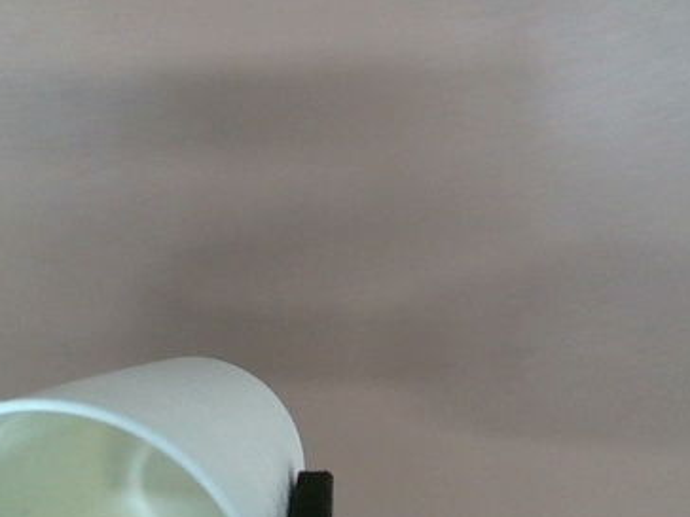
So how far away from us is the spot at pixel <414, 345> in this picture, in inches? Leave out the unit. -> 11.0
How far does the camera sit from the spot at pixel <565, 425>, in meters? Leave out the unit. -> 0.277
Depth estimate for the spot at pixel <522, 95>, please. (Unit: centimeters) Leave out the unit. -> 25.3
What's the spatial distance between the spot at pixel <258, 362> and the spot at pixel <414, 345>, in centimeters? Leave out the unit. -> 6.2
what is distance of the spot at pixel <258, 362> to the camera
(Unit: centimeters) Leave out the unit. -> 29.1
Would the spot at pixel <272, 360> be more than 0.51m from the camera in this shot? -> no
